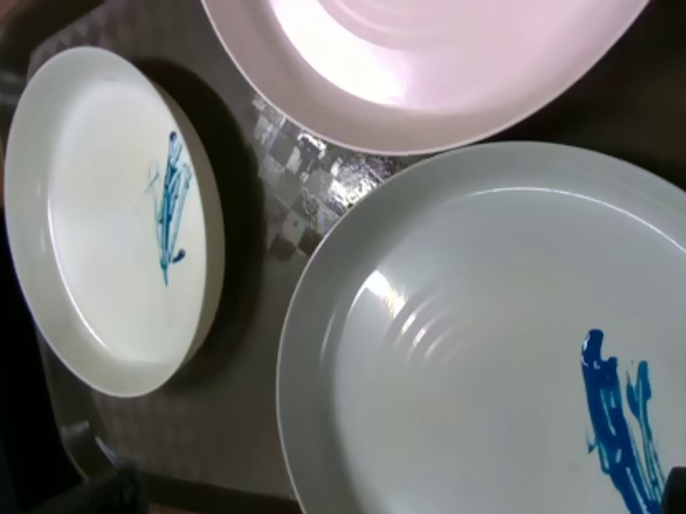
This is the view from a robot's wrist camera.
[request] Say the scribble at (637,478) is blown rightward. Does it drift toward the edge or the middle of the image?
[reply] the edge
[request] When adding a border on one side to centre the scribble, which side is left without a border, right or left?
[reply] left
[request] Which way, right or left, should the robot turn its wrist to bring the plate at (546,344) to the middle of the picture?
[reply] right
